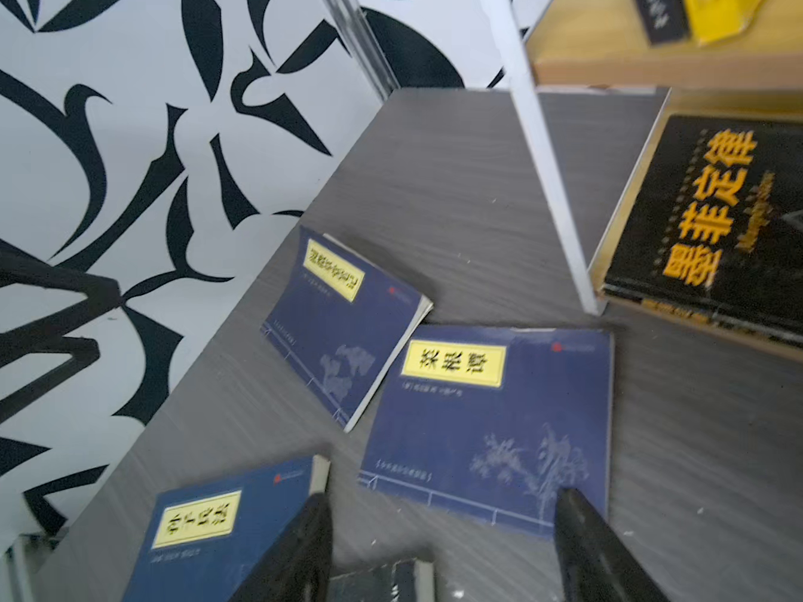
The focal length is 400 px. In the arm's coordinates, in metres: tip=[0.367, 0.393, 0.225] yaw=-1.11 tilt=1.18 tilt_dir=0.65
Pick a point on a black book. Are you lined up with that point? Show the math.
Black book: at (797, 237)
Going straight down, the gripper lands at: (580, 574)
Gap right in the picture ≈ 0.165 m
Gap up in the picture ≈ 0.143 m
Picture right, in the arm's axes = (cos(yaw), sin(yaw)) = (cos(-1.11), sin(-1.11)) = (0.445, -0.896)
Picture up, in the arm's axes = (-sin(yaw), cos(yaw)) = (0.896, 0.445)
Move = gap right × picture right + gap up × picture up = 0.165 × (0.445, -0.896) + 0.143 × (0.896, 0.445) = (0.202, -0.084) m
Target = tip + move = (0.367, 0.393) + (0.202, -0.084) = (0.569, 0.309) m
Length of the move = √(0.202² + (-0.084)²) = 0.219 m
Lined up (within 0.02 m)? 0.219 ≥ 0.02, so no
